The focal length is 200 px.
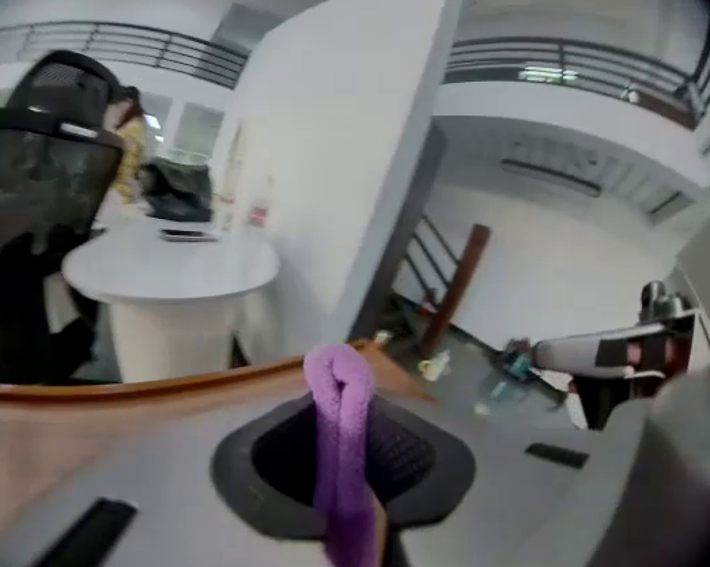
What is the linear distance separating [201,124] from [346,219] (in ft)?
13.290

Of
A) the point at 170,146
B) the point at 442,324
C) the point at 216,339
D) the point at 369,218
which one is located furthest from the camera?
the point at 170,146

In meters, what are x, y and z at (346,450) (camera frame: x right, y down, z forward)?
(-0.003, 0.073, 0.074)

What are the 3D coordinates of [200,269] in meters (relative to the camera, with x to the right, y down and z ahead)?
(-0.272, -0.026, 0.305)

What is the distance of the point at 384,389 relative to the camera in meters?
0.314

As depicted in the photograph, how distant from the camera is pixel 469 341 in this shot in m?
2.618

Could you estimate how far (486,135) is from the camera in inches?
75.14

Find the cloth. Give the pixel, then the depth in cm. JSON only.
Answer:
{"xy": [343, 465], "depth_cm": 7.4}

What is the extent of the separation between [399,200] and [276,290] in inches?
21.43

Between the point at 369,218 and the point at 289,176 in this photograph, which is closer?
the point at 369,218

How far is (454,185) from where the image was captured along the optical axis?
276.6 cm

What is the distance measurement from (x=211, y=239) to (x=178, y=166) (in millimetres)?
425

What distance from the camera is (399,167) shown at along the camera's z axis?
480 mm

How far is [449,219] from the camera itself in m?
2.840

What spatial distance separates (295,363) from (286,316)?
0.446 m

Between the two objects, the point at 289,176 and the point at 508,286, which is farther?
the point at 508,286

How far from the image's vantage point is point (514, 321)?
2270 millimetres

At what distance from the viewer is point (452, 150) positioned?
2.624m
